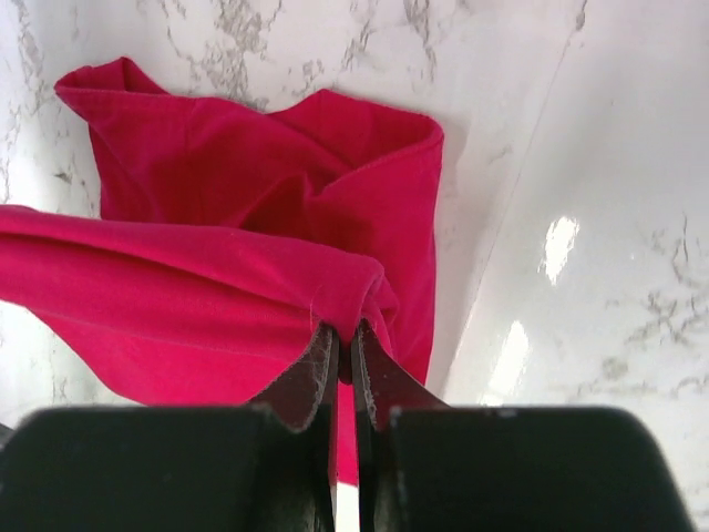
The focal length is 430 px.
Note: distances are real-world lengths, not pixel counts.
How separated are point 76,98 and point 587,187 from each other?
0.953 feet

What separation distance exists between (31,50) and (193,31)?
128 mm

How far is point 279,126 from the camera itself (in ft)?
0.779

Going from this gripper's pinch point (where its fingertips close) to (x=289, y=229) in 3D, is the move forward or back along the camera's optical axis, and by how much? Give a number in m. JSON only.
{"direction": "forward", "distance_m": 0.089}

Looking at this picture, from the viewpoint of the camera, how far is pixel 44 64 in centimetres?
28.5

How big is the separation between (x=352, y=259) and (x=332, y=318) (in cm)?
2.3

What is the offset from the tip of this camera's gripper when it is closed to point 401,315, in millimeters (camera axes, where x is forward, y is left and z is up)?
(79, -28, -5)

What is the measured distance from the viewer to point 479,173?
0.728 ft

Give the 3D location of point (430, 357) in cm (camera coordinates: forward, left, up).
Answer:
(25.9, -4.7, -5.4)

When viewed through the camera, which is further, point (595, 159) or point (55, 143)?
point (55, 143)

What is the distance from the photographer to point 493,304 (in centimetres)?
24.0

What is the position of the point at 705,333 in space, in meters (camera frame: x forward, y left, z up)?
(0.211, -0.174, -0.033)

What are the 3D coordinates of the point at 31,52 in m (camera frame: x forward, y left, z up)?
(0.286, 0.214, 0.143)

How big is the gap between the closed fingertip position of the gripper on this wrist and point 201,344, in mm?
61

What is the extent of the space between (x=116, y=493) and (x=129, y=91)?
29.4cm

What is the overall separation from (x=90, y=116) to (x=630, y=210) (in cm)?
30.6

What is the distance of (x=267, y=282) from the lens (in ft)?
0.490

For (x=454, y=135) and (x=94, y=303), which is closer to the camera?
(x=94, y=303)

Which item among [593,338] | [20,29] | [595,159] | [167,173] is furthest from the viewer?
[20,29]

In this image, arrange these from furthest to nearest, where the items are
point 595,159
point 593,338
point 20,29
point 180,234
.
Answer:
point 20,29 → point 593,338 → point 595,159 → point 180,234

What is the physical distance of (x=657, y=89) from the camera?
18.8 centimetres

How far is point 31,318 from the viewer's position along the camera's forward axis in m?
0.368

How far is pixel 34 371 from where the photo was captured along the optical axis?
15.36 inches

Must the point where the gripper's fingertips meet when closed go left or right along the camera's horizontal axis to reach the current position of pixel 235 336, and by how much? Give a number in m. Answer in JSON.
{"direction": "left", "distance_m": 0.042}

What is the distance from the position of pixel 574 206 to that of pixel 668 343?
0.085m

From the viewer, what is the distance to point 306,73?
0.768ft
